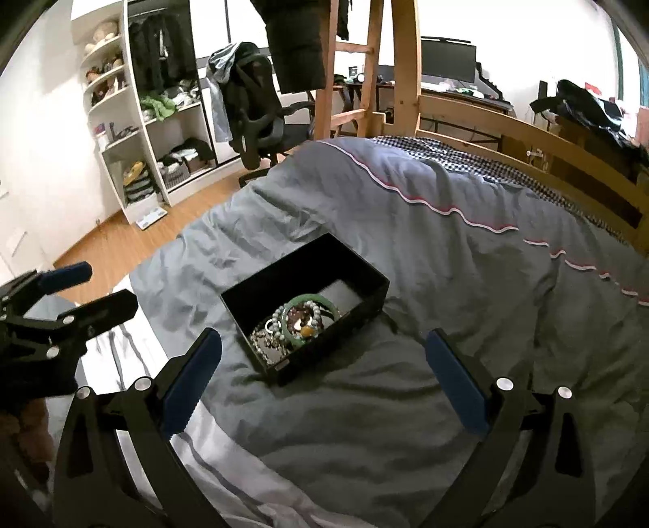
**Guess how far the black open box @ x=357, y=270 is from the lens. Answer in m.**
0.330 m.

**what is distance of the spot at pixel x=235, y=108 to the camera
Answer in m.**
1.229 m.

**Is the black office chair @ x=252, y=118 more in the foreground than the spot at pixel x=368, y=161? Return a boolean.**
False

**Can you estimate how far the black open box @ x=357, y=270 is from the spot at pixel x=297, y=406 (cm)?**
18.6 cm.

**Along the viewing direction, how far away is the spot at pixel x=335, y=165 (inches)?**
18.0 in.

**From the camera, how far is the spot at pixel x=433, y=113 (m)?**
0.724 m.

